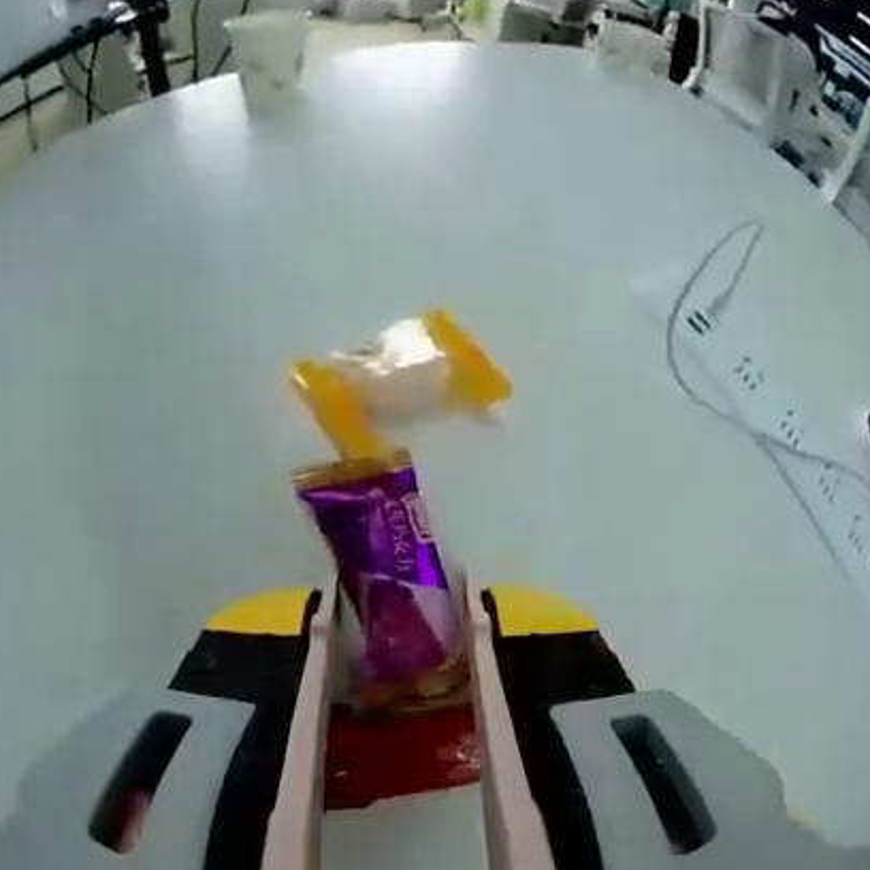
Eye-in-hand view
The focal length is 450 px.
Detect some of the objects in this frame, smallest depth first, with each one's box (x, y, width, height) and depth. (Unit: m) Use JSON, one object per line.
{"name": "red snack package", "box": [324, 702, 158, 108], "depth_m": 0.100}
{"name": "yellow snack package", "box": [290, 309, 222, 149], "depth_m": 0.163}
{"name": "white paper cup", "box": [224, 11, 85, 96], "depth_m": 0.295}
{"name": "white office chair", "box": [595, 19, 75, 58], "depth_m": 0.502}

